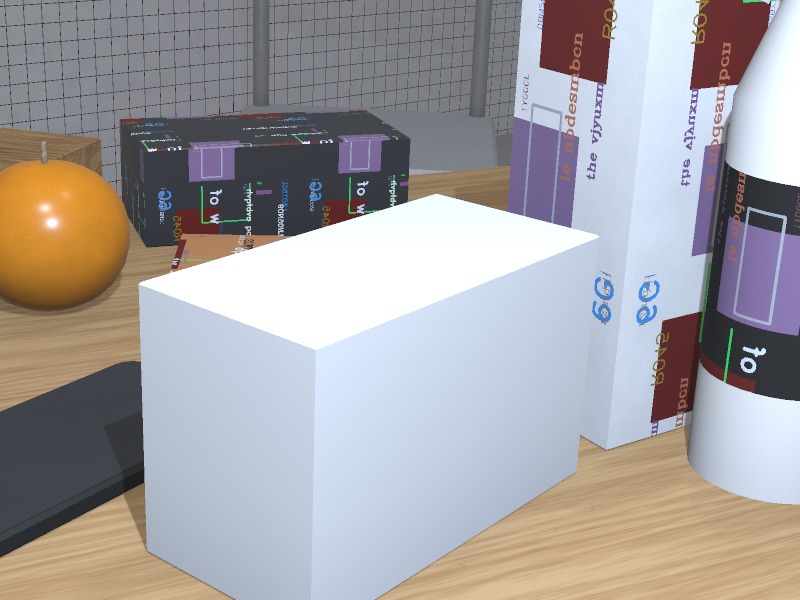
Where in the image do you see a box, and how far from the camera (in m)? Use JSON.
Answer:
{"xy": [361, 396], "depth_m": 0.362}

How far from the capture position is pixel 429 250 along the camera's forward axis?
421 millimetres

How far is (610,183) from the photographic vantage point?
1.535 feet

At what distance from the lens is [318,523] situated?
1.185 ft

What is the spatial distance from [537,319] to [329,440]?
3.98 inches

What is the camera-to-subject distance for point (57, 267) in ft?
1.883

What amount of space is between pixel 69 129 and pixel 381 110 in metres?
1.153

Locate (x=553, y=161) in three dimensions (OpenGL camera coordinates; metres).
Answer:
(0.058, 0.052, -0.492)

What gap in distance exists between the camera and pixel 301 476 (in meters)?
0.357

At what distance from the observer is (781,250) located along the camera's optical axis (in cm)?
43.3

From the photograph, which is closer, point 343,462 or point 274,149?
point 343,462

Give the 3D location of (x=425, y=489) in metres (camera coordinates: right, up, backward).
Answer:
(0.008, -0.058, -0.400)

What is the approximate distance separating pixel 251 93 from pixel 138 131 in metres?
2.808

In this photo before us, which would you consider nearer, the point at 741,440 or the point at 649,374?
the point at 741,440

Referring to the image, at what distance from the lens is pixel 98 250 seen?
0.583 metres

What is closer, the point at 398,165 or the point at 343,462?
the point at 343,462

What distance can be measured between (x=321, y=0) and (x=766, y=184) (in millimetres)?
3233

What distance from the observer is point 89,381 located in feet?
1.692
